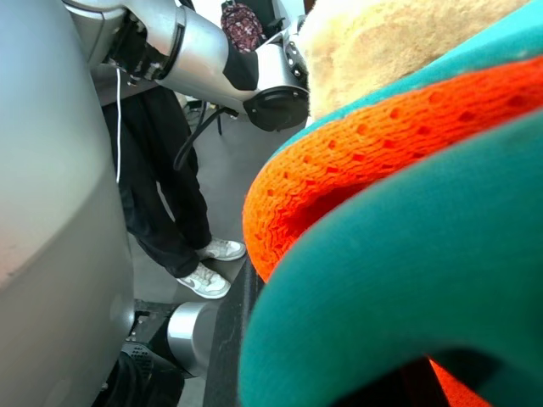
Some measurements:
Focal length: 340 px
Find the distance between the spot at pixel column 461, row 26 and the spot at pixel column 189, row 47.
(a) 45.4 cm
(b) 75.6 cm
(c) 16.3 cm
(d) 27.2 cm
(d)
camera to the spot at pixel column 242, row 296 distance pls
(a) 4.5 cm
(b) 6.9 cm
(b)
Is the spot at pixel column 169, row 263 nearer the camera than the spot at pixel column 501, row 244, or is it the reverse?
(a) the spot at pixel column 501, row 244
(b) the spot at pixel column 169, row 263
(a)
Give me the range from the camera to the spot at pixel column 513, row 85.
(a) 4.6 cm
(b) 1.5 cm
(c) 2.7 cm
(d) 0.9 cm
(a)
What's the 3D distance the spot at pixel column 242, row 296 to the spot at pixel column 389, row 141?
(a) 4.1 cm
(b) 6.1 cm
(a)
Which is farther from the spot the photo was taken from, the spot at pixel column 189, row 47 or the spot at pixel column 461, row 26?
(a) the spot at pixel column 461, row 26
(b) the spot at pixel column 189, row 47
(b)
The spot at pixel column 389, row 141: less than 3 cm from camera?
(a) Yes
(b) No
(b)
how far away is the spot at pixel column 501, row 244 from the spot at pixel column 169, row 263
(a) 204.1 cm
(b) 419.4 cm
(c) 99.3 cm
(c)
